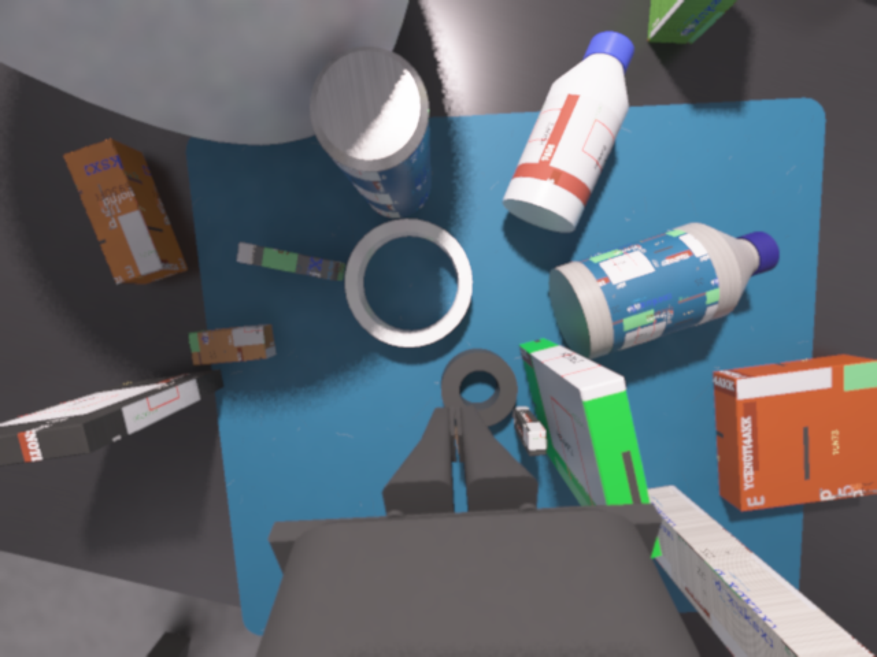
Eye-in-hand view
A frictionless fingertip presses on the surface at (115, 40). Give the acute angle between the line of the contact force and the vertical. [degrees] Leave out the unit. 90
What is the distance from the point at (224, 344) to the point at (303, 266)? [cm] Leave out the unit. 9
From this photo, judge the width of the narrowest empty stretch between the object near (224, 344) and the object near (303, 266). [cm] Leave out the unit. 5
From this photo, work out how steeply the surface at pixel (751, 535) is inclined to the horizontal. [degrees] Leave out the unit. 0
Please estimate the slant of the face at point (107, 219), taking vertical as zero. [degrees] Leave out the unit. 90
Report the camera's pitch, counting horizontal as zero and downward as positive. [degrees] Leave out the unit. 83
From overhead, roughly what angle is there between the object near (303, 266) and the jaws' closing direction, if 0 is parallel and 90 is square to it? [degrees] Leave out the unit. 15
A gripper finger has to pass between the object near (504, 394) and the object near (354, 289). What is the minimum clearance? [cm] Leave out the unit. 2
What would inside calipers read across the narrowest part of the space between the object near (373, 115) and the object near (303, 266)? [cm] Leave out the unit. 5
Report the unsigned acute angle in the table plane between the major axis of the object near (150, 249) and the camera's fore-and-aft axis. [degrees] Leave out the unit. 13
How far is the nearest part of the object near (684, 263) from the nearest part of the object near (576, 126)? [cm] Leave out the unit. 2
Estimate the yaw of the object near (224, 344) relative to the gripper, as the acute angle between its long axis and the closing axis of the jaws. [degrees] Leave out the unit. 2
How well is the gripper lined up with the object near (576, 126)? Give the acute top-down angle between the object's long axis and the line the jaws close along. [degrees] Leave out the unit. 63
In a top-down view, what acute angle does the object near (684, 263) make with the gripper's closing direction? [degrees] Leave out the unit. 15
